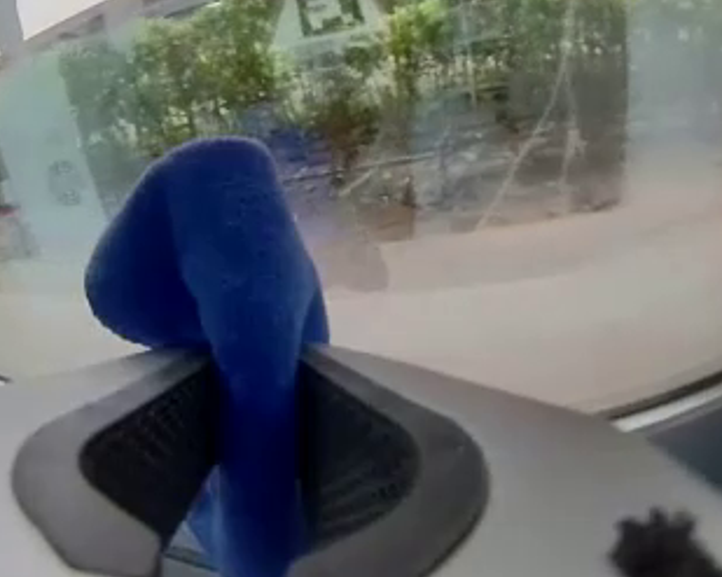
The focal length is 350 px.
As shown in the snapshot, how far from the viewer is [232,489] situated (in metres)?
0.102

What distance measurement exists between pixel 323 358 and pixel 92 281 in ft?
0.267

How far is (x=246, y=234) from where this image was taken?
9.3 cm

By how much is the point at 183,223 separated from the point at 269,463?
73 millimetres

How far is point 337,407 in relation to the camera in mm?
87

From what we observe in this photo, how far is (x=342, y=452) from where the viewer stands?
0.088 metres

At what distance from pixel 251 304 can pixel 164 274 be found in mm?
31

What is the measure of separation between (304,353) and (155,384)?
40mm

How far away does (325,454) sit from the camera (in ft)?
0.311

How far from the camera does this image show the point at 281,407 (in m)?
0.097

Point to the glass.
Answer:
[512,108]

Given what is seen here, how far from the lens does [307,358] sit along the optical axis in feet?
0.319

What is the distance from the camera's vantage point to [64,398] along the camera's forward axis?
60 millimetres

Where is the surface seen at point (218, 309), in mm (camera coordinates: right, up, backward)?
(-38, -7, -93)

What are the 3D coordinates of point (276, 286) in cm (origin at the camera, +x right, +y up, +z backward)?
(-2.2, 0.0, -9.6)
